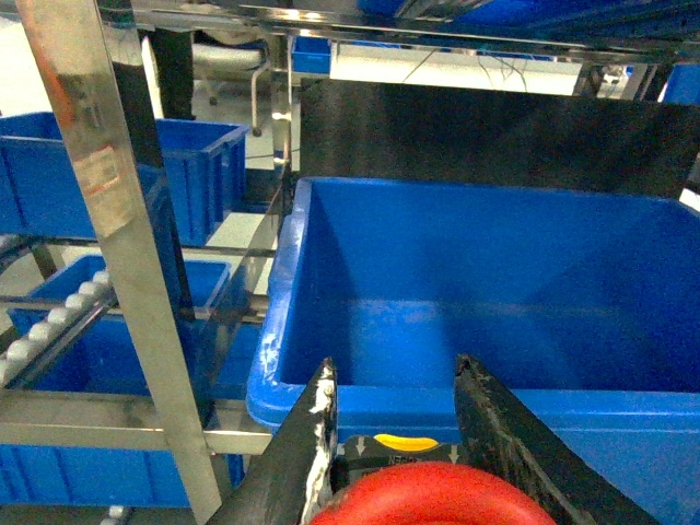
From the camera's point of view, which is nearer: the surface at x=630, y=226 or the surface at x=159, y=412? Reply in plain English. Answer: That's the surface at x=159, y=412.
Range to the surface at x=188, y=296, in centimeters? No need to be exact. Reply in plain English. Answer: Approximately 33 centimetres.
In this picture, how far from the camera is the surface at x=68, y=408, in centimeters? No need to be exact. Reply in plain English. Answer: Close to 40 centimetres.
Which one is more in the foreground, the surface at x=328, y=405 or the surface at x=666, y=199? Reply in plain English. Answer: It's the surface at x=328, y=405.
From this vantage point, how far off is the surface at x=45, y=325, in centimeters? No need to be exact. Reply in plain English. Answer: Its depth is about 52 centimetres.
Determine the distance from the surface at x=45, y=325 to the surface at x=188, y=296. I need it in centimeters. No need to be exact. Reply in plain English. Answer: About 31 centimetres apart.
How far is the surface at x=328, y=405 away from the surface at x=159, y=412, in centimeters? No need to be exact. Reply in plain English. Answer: Somewhere around 34 centimetres.
